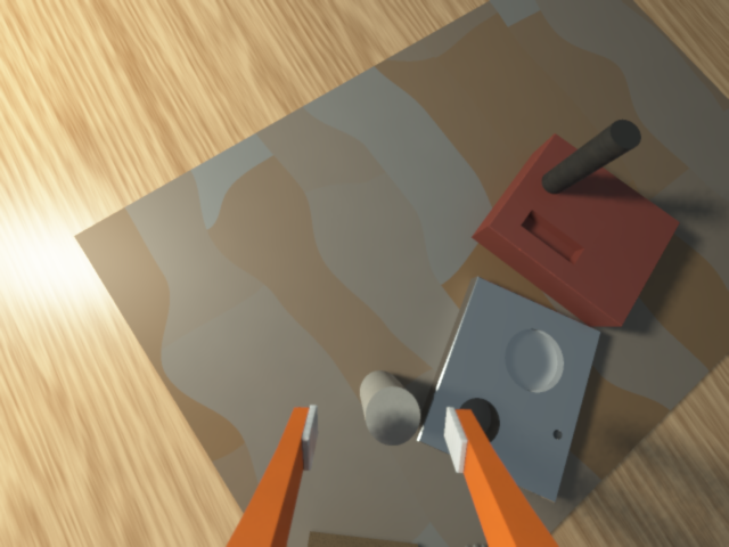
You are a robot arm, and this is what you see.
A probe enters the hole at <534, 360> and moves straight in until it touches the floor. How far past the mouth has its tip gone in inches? 0.2
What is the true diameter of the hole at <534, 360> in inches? 1.4
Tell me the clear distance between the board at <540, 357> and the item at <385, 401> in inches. 0.6
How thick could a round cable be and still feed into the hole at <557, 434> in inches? 0.2
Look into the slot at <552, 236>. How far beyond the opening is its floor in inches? 0.3
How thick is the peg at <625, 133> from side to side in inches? 0.6
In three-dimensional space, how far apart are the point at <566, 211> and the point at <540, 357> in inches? 3.4
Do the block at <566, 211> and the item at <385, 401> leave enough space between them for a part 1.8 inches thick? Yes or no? Yes.
